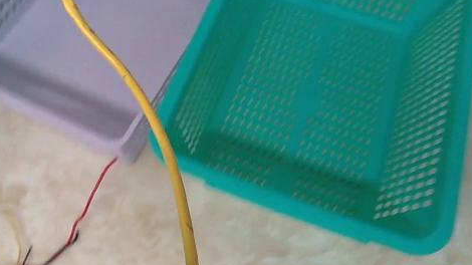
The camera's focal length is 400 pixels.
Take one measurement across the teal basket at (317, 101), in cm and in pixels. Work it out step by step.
Real size ≈ 26.0 cm
Opposite edges: (198, 28), (468, 114)
Apparent size = √((468 - 198)² + (114 - 28)²) = 283 px
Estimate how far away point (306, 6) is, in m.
0.522
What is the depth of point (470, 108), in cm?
35.4
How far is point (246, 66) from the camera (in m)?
0.489
